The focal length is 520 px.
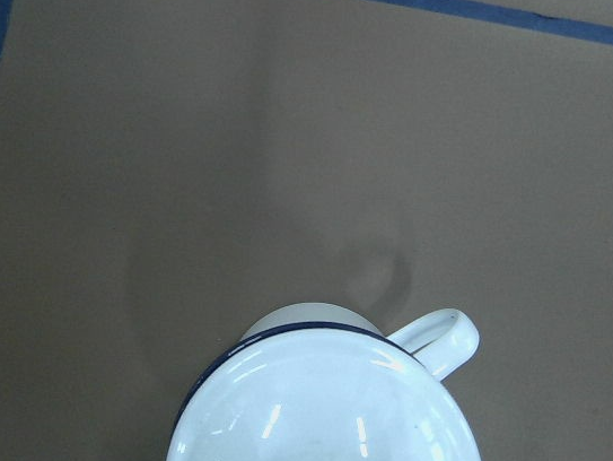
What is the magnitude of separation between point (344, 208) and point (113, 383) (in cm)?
16.4

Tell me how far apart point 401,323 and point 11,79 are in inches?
10.31

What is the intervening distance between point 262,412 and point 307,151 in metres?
0.165

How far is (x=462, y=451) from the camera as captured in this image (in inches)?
6.55

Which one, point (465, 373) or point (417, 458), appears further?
point (465, 373)

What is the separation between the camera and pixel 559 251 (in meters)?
0.293

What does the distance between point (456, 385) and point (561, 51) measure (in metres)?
0.192

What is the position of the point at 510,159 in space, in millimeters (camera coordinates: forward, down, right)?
(292, -39, 112)

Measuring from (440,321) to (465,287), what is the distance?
0.203 ft

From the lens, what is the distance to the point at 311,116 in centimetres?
29.3

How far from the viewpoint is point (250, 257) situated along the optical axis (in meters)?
0.294

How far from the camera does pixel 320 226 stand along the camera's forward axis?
294 millimetres

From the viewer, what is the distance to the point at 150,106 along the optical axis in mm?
293

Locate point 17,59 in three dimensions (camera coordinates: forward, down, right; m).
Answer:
(0.294, -0.099, -0.166)

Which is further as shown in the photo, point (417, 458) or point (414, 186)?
point (414, 186)

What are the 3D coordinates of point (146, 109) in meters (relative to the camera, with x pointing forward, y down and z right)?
(0.293, -0.069, -0.091)

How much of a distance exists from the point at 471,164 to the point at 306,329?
0.551ft

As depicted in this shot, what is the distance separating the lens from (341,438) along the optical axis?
0.533 feet

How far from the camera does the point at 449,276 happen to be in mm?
293

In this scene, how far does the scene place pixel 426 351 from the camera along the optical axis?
0.223 m
